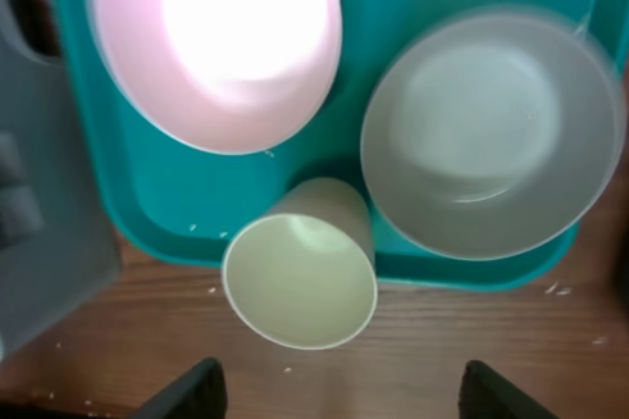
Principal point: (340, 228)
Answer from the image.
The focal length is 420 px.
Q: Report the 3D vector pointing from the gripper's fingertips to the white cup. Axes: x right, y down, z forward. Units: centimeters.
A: (-2.3, -0.4, 14.2)
